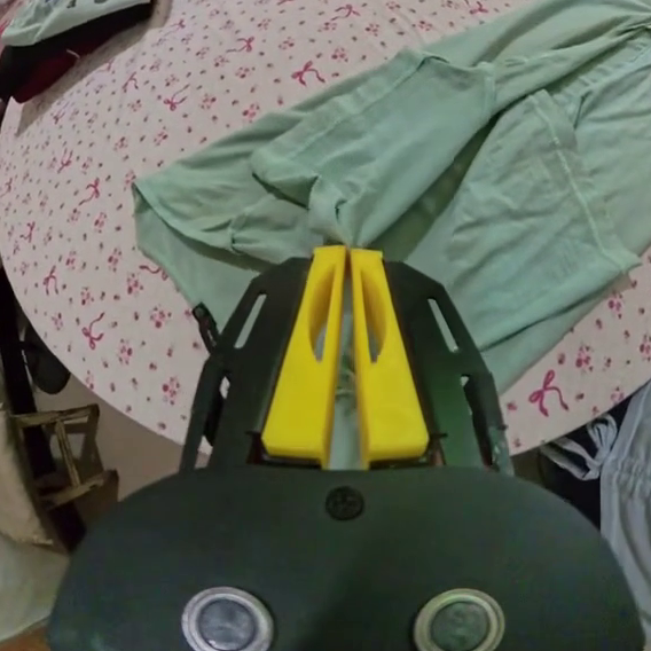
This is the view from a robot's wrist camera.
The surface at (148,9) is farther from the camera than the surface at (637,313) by 82 mm.
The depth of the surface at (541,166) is 197 mm.
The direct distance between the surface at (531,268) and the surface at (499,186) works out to 66 mm.
